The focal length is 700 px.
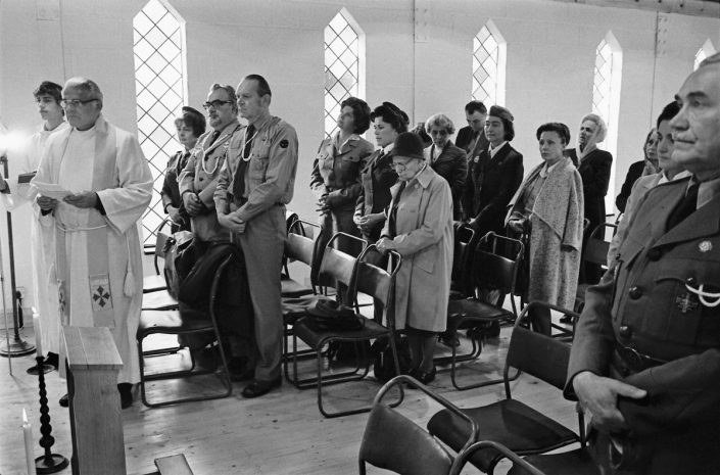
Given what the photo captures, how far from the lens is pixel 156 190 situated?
632 cm

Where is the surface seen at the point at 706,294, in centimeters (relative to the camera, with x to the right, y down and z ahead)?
(69, 11, 140)

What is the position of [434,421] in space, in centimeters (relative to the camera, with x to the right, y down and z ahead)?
(27, 67, 256)

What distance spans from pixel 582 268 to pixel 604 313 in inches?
137

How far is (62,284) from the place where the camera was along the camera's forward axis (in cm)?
371

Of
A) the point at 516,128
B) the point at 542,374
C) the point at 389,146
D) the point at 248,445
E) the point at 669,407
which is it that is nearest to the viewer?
the point at 669,407

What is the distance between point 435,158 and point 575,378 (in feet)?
12.2

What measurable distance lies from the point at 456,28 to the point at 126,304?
4924mm

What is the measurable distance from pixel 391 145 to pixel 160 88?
8.34ft

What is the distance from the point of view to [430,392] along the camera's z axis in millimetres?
1995

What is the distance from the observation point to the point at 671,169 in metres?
2.67

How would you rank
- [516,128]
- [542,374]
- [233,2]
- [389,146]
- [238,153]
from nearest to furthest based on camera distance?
[542,374] < [238,153] < [389,146] < [233,2] < [516,128]

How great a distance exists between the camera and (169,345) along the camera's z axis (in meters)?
4.88

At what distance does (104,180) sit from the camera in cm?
371

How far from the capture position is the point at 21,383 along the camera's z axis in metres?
4.17

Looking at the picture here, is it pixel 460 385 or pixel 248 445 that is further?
pixel 460 385

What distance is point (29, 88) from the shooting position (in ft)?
18.1

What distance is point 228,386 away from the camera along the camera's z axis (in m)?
3.97

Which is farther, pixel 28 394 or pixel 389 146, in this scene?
pixel 389 146

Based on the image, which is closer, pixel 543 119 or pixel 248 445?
pixel 248 445

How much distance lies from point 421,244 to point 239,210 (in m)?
1.00

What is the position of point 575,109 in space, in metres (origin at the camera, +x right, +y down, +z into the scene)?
(2.57, -1.52, 8.36)

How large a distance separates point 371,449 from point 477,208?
3354 mm
